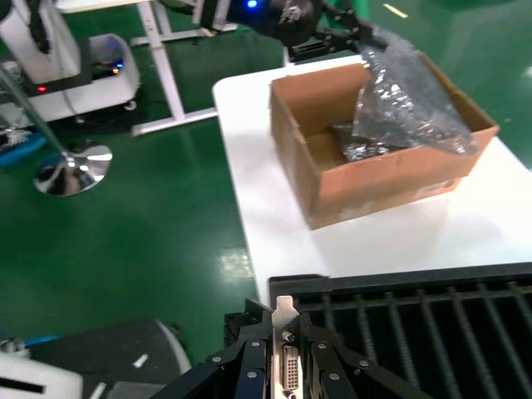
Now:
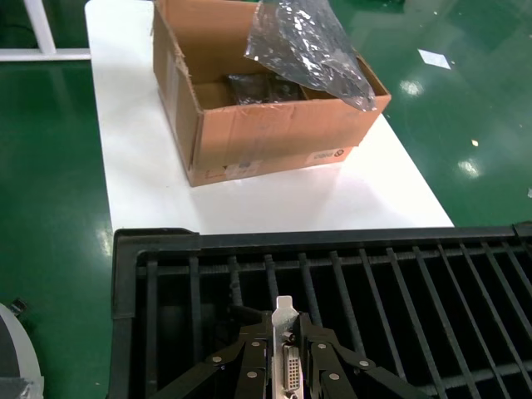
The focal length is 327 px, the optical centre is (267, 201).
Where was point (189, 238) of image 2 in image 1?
[321, 281]
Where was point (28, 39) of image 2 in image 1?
[164, 111]
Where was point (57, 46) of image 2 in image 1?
[185, 112]
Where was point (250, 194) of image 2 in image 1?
[364, 232]
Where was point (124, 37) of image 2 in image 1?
[244, 108]
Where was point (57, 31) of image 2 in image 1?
[184, 98]
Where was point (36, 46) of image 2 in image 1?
[170, 115]
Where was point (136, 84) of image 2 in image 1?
[258, 146]
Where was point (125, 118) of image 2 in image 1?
[253, 177]
